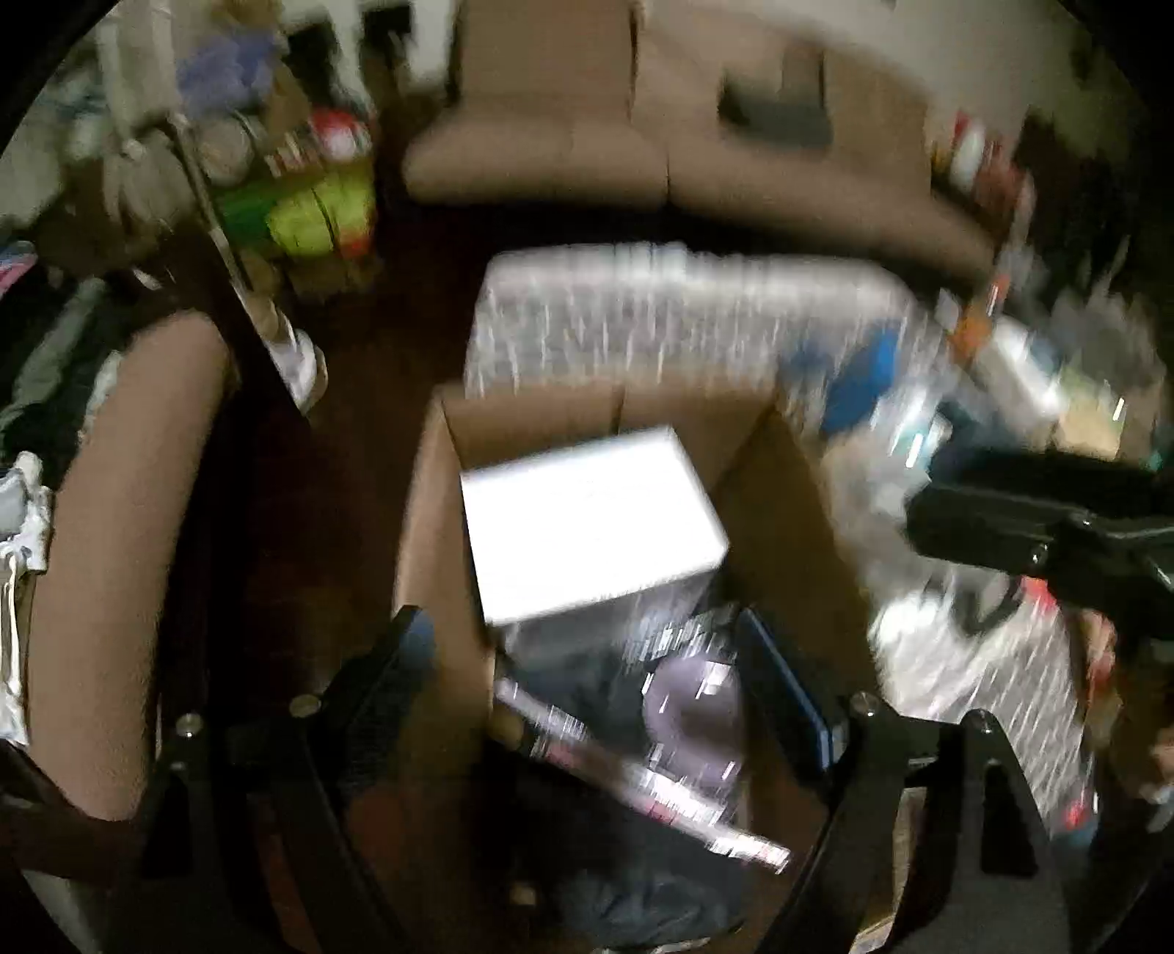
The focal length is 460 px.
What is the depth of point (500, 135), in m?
0.814
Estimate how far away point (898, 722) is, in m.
0.067
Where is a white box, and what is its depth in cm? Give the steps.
Position in the image: (601, 541)
Edge pixels: (475, 575), (716, 516)
Span in pixels = sqrt((716 - 475)**2 + (575 - 516)**2) = 248 px
Real span ~ 12.2 cm
Depth = focal length * real span / span in pixels = 460 * 12.2 / 248 = 22.6 cm
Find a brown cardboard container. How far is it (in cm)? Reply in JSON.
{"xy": [800, 568], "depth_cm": 21.8}
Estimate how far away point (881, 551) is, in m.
0.266
